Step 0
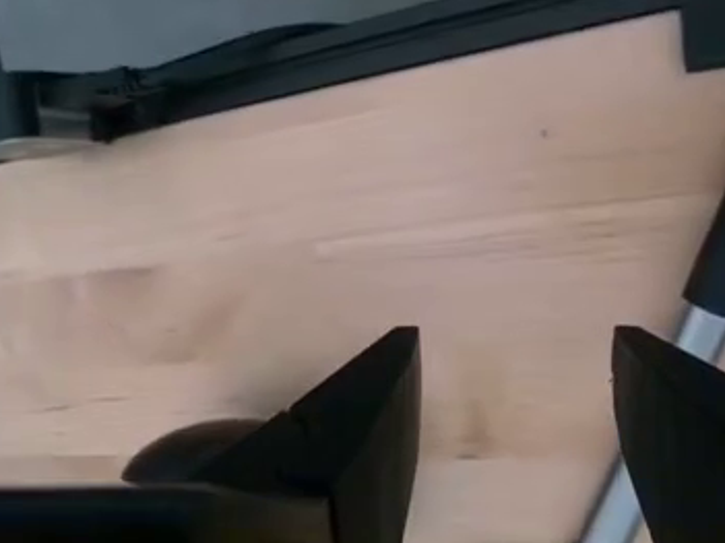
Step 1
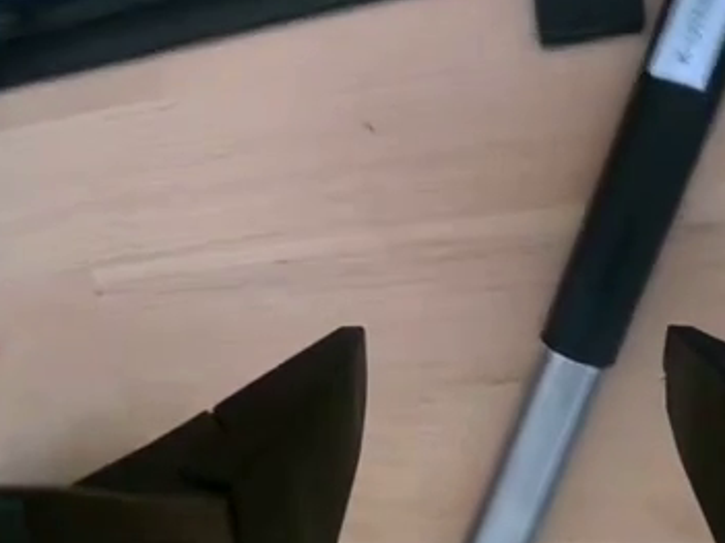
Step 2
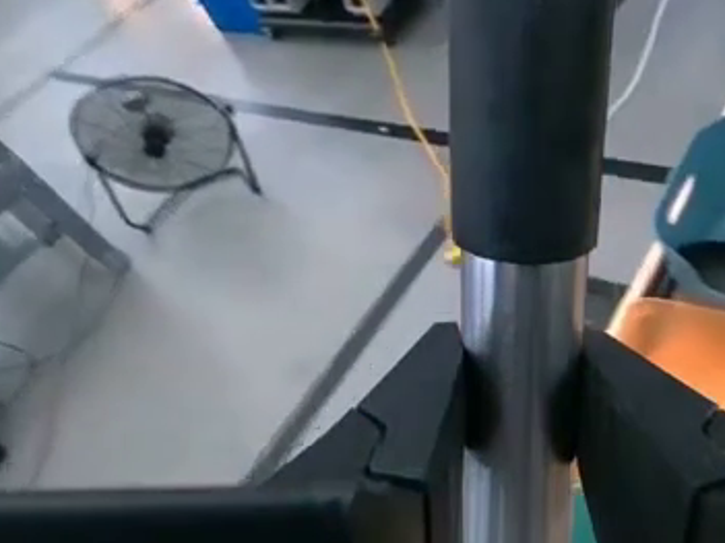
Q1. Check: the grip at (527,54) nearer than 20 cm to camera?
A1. Yes

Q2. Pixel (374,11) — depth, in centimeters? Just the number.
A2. 292.9

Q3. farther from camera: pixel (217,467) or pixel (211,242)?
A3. pixel (211,242)

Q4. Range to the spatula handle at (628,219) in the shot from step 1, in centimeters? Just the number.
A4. 14.8

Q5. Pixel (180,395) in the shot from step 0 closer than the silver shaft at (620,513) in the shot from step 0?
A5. No

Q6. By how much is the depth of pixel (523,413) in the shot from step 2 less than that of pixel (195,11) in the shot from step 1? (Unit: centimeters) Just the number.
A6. 10.3

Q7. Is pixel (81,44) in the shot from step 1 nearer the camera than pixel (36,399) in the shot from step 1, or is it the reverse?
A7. pixel (81,44) in the shot from step 1

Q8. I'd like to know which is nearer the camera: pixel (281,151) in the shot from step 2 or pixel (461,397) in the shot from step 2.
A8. pixel (461,397) in the shot from step 2

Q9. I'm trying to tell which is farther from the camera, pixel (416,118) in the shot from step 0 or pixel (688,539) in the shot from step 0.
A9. pixel (416,118) in the shot from step 0

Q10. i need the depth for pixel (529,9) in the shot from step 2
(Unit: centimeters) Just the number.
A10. 7.3

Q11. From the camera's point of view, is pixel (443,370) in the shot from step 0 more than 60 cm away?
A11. No

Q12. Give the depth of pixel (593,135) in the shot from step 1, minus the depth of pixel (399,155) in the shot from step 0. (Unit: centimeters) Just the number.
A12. -9.2

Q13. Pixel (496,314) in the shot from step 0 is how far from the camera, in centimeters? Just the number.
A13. 24.7

